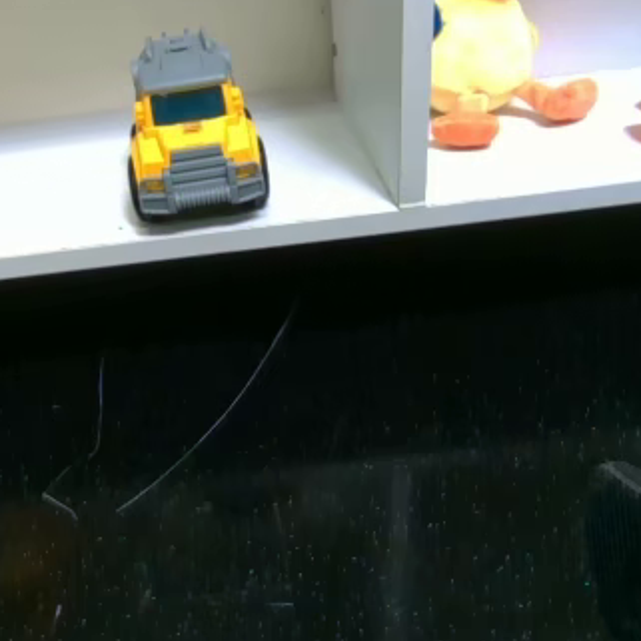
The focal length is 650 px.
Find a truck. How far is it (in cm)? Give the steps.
Position in the image: (196, 160)
Opposite edges: (132, 131), (251, 116)
Size in pixels = √((251 − 132)² + (131 − 116)²) = 120 px
Real size ≈ 5.4 cm
Depth = focal length × real size / size in pixels = 650 × 5.4 / 120 = 29.3 cm
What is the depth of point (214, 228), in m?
0.290
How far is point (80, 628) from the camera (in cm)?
24.8
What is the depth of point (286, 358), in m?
0.372
